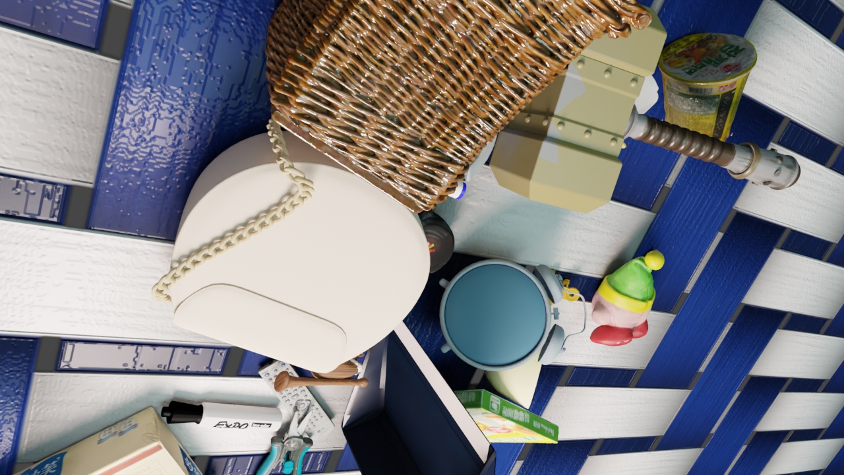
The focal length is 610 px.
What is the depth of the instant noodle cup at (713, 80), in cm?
69.6
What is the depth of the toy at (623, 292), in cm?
81.4
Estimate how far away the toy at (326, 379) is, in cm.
65.2
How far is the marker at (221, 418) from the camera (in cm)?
64.0
